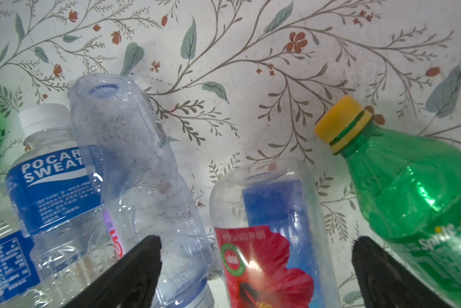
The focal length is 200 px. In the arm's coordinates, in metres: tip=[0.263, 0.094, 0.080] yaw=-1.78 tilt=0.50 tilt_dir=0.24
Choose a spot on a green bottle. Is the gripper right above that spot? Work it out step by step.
Green bottle: at (434, 207)
Going straight down, the gripper lands at: (262, 240)
Offset right in the image ≈ 0.079 m
Offset up in the image ≈ 0.019 m
Image right, in the arm's axes = (cos(yaw), sin(yaw)) = (cos(-1.78), sin(-1.78)) = (-0.208, -0.978)
Image up, in the arm's axes = (-sin(yaw), cos(yaw)) = (0.978, -0.208)
Move = offset right × image right + offset up × image up = 0.079 × (-0.208, -0.978) + 0.019 × (0.978, -0.208) = (0.002, -0.081) m
Target = tip + move = (0.263, 0.094) + (0.002, -0.081) = (0.265, 0.013) m
Length of the move = √(0.002² + (-0.081)²) = 0.081 m
Lined up (within 0.02 m)? 0.081 ≥ 0.02, so no
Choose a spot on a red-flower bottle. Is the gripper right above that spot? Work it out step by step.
Red-flower bottle: at (265, 254)
Going straight down, the gripper lands at: (262, 240)
Offset right in the image ≈ 0.001 m
Offset up in the image ≈ -0.007 m
Image right, in the arm's axes = (cos(yaw), sin(yaw)) = (cos(-1.78), sin(-1.78)) = (-0.208, -0.978)
Image up, in the arm's axes = (-sin(yaw), cos(yaw)) = (0.978, -0.208)
Move = offset right × image right + offset up × image up = 0.001 × (-0.208, -0.978) + (-0.007) × (0.978, -0.208) = (-0.007, 0.000) m
Target = tip + move = (0.263, 0.094) + (-0.007, 0.000) = (0.256, 0.094) m
Length of the move = √((-0.007)² + 0.000²) = 0.007 m
Lined up (within 0.02 m)? 0.007 < 0.02, so yes
